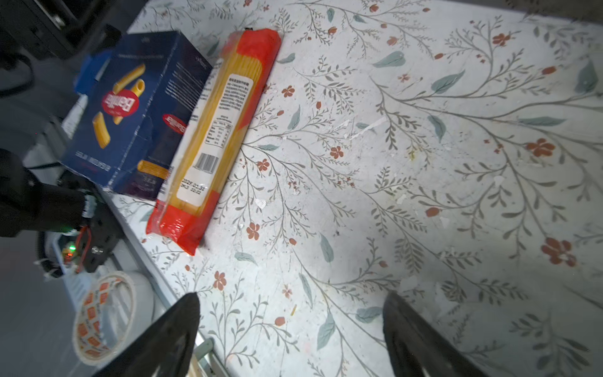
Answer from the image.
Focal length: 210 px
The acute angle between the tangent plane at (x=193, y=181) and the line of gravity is 71 degrees.
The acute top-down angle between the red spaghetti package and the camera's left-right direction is 70 degrees.
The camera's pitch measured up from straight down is 23 degrees.
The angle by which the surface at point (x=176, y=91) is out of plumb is 9 degrees.
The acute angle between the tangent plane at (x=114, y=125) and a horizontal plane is 5 degrees.
